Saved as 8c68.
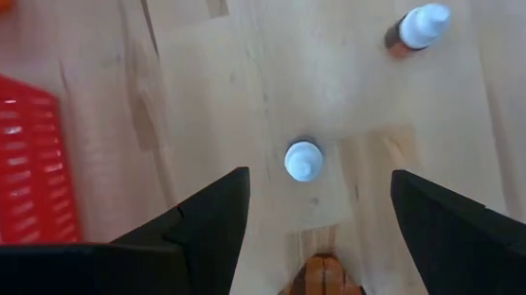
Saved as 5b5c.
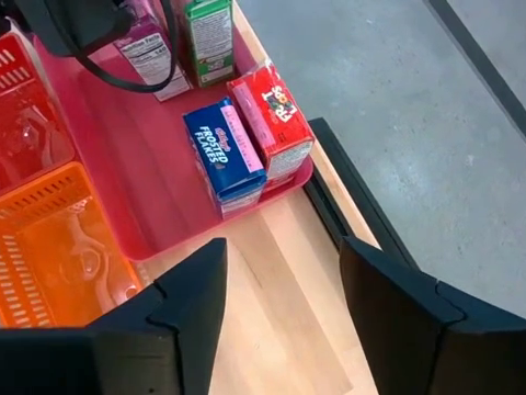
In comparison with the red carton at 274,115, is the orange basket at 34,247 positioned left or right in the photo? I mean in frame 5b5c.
left

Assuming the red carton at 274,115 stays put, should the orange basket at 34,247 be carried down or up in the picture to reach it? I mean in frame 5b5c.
up

